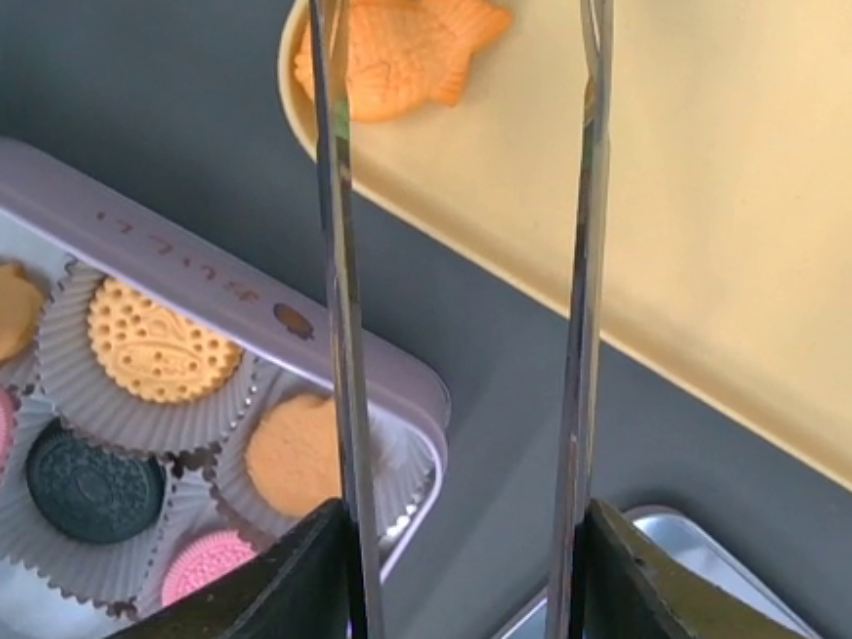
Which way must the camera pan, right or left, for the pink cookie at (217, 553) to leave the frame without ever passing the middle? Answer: Right
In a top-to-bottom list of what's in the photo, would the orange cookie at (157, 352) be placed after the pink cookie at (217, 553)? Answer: No
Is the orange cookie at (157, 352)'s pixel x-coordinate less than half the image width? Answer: Yes
